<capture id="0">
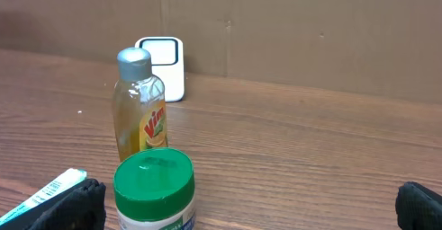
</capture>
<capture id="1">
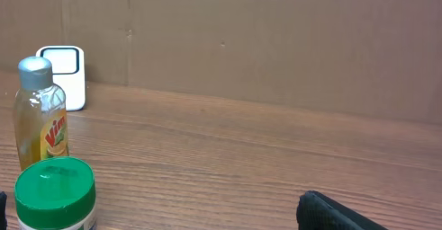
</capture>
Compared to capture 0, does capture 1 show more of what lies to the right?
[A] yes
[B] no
A
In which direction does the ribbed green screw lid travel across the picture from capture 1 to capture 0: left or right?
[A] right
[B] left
A
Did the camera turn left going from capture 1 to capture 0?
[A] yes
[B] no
A
